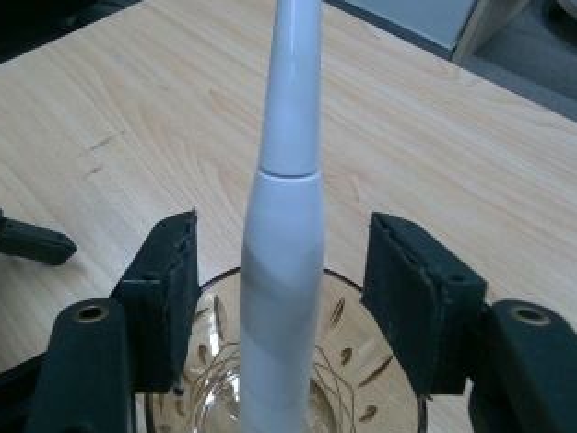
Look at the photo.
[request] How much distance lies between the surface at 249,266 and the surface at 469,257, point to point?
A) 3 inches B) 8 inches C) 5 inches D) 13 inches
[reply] B)
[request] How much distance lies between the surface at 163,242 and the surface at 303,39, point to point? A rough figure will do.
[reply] 2 inches
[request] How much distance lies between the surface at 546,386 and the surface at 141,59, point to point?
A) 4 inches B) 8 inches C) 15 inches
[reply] C)
